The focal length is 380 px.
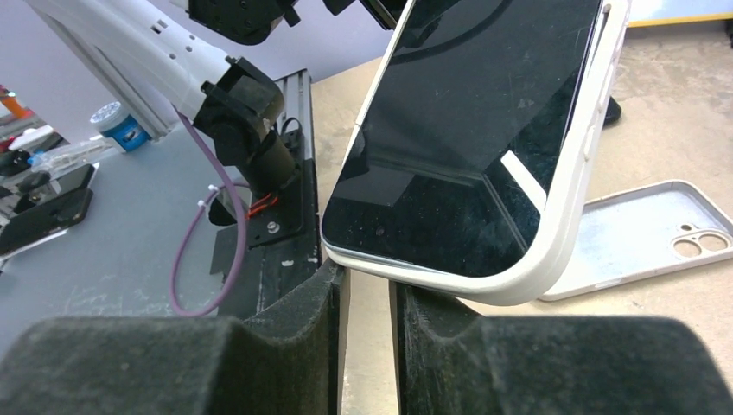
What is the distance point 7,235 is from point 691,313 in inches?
35.24

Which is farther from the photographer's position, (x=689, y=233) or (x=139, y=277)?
(x=139, y=277)

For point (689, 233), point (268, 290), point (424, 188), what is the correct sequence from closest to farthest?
1. point (424, 188)
2. point (689, 233)
3. point (268, 290)

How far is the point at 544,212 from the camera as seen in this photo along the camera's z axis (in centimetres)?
7.3

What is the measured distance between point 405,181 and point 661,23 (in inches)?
19.36

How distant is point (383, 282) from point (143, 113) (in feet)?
1.92

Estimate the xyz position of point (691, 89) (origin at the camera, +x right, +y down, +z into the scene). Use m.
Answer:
(0.321, -0.126, 0.375)

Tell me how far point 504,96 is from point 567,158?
0.03 meters

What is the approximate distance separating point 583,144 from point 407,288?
53 millimetres

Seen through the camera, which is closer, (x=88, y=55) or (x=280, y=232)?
(x=280, y=232)

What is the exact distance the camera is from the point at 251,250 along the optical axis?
16.39 inches

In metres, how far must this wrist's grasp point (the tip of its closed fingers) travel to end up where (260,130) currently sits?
0.28

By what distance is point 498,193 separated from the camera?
0.267ft

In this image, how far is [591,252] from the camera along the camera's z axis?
0.974 feet

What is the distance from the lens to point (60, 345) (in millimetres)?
33

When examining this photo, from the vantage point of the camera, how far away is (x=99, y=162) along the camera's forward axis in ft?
2.32

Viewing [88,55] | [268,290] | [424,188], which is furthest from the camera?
[88,55]

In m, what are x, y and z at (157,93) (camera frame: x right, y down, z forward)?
(-0.386, -0.214, 0.665)

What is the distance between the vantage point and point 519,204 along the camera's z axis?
0.253 ft

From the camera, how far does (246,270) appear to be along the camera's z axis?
40.1 centimetres

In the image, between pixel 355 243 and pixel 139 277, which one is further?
pixel 139 277

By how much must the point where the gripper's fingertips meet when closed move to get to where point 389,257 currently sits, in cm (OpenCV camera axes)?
(0.6, -0.4, -5.3)

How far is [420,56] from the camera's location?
12.3 cm

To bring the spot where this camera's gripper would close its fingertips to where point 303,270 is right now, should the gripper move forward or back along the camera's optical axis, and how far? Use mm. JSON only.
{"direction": "forward", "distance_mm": 233}

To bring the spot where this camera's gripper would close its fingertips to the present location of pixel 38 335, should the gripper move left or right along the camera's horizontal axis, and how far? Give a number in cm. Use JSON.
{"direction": "left", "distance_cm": 2.9}

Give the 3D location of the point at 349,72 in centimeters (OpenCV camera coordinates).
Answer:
(-4.1, -23.9, 63.5)

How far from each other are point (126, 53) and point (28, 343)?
1.306 feet
